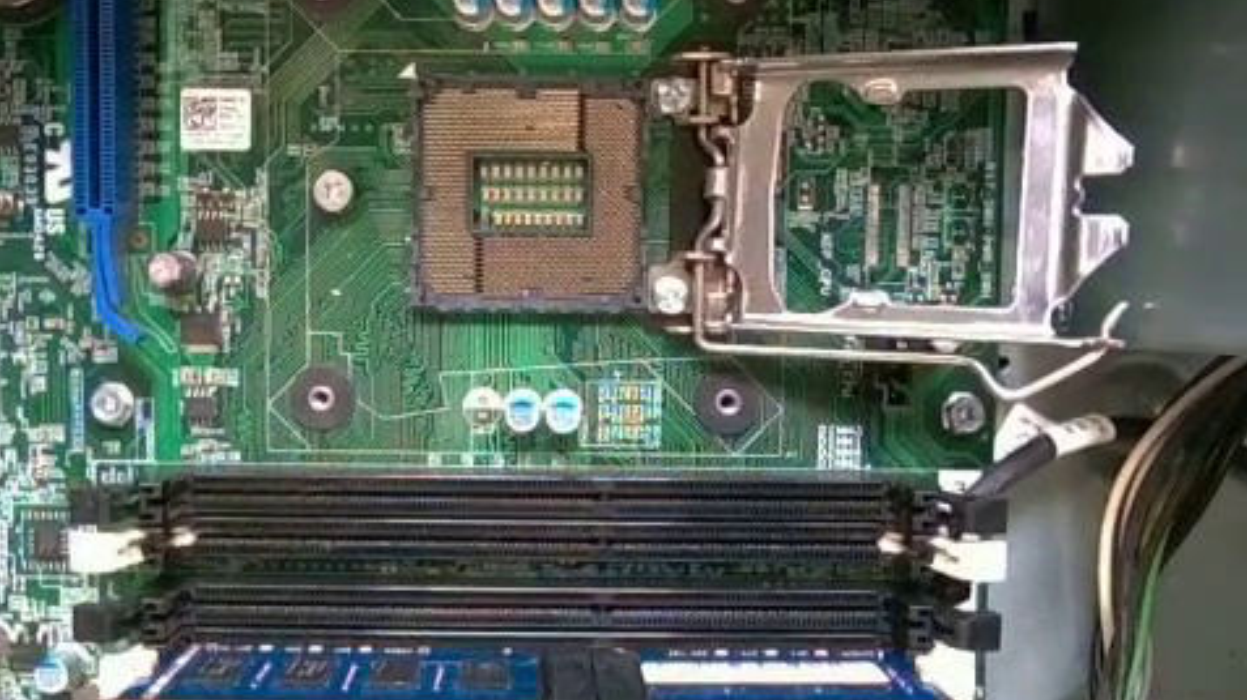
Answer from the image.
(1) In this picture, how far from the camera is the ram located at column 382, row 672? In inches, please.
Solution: 7.0 inches
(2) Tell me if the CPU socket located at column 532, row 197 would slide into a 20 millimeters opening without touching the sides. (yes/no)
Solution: No
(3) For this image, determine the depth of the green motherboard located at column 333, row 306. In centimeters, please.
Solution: 19.1 centimeters
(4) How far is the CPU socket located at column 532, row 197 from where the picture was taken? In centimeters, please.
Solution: 19.0 centimeters
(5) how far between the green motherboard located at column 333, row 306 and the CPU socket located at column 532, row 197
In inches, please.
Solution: 1.6 inches
